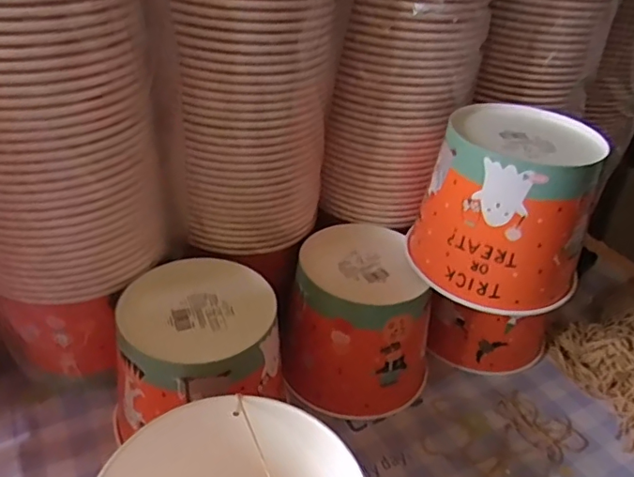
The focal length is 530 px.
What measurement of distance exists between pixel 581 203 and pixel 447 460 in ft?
0.86

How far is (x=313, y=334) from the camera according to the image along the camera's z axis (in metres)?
0.50

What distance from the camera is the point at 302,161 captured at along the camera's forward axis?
1.606 feet

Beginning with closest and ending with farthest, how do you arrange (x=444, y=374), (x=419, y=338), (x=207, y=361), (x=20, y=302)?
(x=207, y=361) < (x=20, y=302) < (x=419, y=338) < (x=444, y=374)

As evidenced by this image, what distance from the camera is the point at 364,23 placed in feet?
1.51

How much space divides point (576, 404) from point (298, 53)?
18.21 inches

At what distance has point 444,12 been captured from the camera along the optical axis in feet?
1.48

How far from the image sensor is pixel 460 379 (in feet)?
1.93

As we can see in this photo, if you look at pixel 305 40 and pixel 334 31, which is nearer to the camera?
pixel 305 40

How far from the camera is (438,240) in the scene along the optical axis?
0.48 meters

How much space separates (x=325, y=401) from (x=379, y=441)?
6.3 centimetres

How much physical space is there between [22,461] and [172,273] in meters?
0.20

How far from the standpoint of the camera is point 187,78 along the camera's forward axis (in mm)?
416

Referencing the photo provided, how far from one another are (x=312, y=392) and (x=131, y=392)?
0.18m

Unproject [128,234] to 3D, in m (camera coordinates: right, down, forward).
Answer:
(-0.157, -0.004, 0.444)

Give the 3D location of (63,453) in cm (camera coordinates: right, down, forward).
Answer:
(-22.4, 19.0, 47.2)

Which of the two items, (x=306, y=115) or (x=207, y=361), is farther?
(x=306, y=115)

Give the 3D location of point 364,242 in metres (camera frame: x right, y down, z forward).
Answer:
(0.049, 0.004, 0.558)

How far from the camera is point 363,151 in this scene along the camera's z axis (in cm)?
53.2

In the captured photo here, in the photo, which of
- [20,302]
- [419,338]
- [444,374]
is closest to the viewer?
[20,302]

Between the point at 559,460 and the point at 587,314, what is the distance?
0.24 meters

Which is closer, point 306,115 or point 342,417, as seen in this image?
point 306,115

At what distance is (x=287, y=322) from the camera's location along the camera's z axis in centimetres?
54.6
